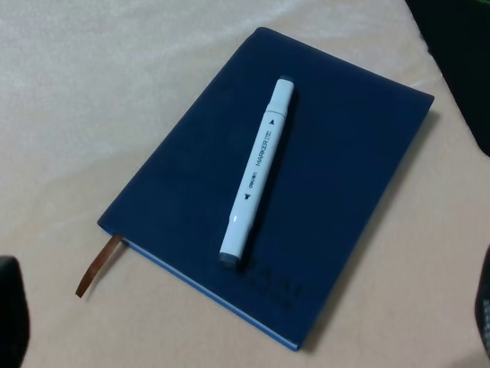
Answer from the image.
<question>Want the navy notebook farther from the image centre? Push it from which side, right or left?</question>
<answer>Left.</answer>
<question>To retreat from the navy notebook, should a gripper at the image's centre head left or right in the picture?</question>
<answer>Left.</answer>
